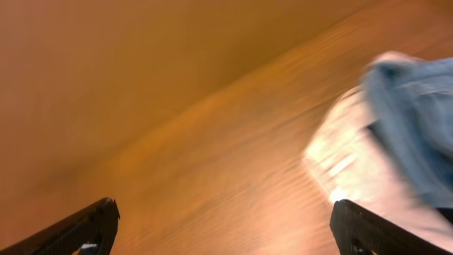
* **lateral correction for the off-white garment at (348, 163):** Right.
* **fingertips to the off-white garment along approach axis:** 242 mm.
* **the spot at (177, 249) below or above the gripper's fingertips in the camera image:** Below.
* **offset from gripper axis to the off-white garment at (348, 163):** Right 200 mm / down 138 mm.
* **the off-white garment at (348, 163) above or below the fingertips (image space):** Above.
